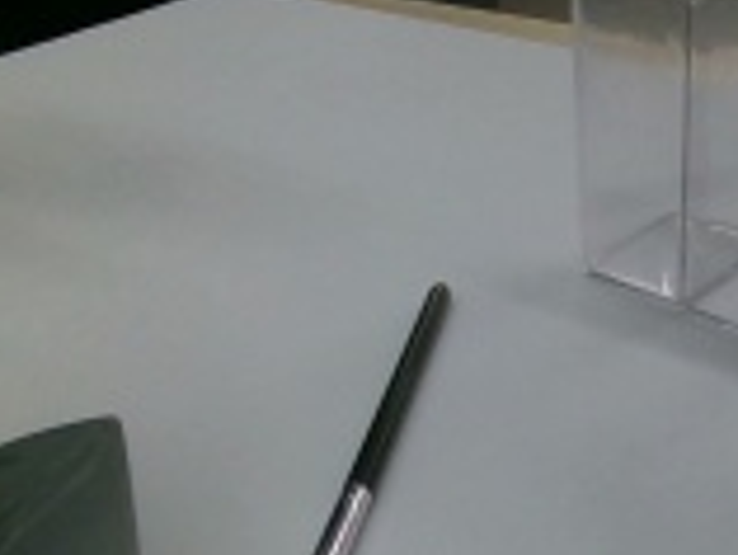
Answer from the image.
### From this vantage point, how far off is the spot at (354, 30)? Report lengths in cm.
That's 61.4 cm.

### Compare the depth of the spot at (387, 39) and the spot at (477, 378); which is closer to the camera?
The spot at (477, 378) is closer.

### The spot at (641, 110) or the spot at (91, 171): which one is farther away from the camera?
The farther one is the spot at (91, 171).

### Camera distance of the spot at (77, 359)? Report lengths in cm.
I'd estimate 33.3 cm.

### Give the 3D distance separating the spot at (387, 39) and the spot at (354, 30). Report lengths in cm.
~2.8 cm

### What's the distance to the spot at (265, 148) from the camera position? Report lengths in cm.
Depth: 46.9 cm.

